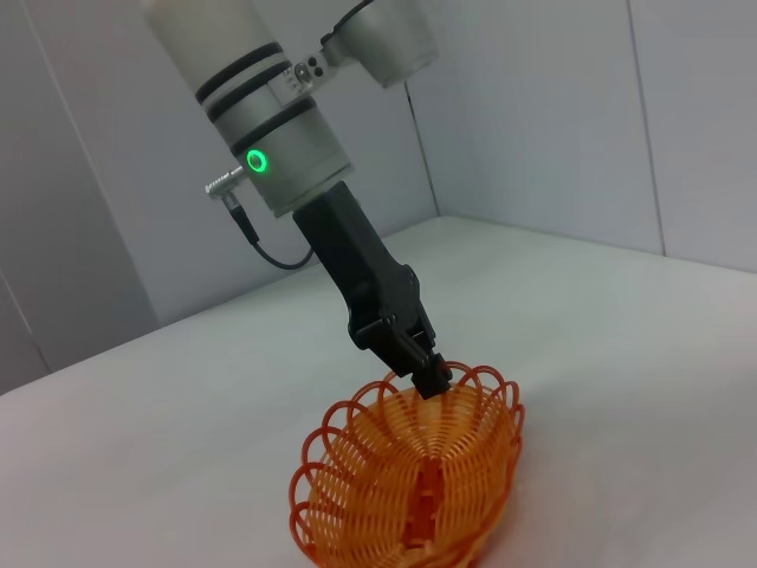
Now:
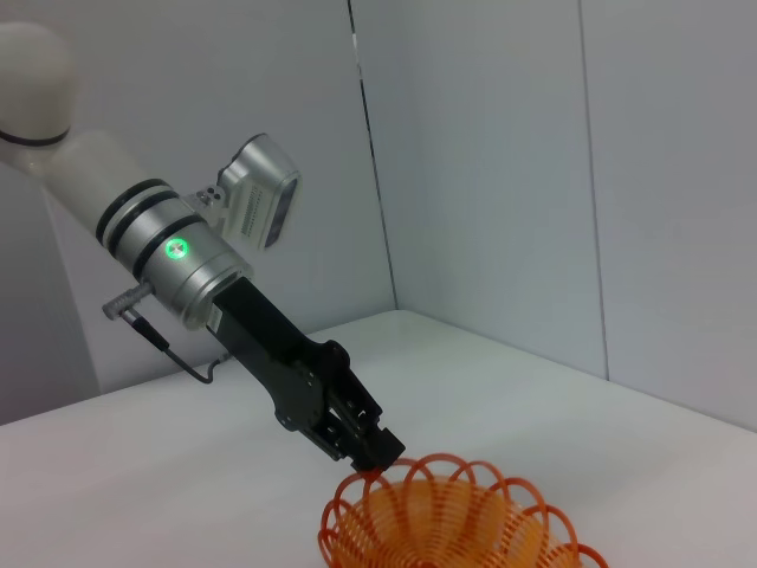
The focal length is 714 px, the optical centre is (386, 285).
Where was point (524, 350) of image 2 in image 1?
[573, 238]
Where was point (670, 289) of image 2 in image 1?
[723, 149]
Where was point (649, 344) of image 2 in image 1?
[705, 211]
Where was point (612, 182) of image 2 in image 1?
[654, 44]
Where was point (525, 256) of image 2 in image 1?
[567, 139]
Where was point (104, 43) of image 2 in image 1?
out of view
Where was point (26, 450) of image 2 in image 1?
[99, 383]
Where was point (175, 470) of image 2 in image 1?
[243, 385]
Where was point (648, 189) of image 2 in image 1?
[694, 45]
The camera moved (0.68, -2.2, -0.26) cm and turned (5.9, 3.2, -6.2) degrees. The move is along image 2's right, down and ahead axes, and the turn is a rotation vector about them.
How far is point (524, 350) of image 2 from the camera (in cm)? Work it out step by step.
Same point in image 1: (573, 238)
Lens distortion: small
With the camera's turn undone = (573, 238) rotated by (-5.9, -3.2, 6.2) degrees = (531, 330)
Shift in y = 330 - 350 = -20 px
Pixels from centre = 330 - 285 = 45 px
Depth = (focal length * move down - pixels from centre * move ahead) / shift = (714 * (-2.2) - 45 * (-0.26)) / (-20) = (-1570.8 - (-11.7)) / (-20) = -1559.1 / (-20) = 78.0 cm
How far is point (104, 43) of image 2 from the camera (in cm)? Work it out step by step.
Same point in image 1: out of view, so can't triangulate
Depth by eye ≈ 83.0 cm
